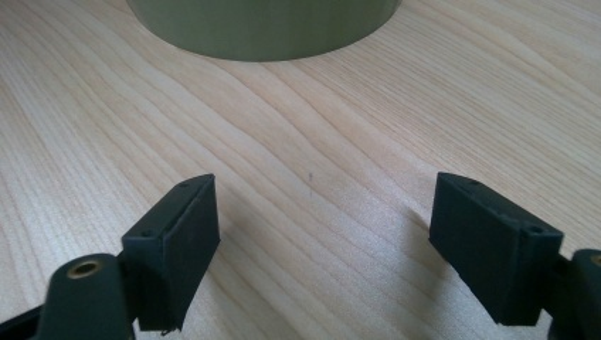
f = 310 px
In camera coordinates, point x=287, y=261 has a depth of 4 in.
Measured from the camera, point x=108, y=55 is 6 in away.
Given point x=243, y=43 and point x=99, y=179, the farther one from the lens is point x=243, y=43.
Seen from the camera, of point x=264, y=230 and point x=486, y=21 the further one is point x=486, y=21.
Looking through the camera, point x=486, y=242 is about 3 in away.
Straight-line distance, point x=243, y=43 to point x=108, y=55: 3 in.
Measured in 3D, the distance from point x=99, y=179 to point x=287, y=261 is 3 in.
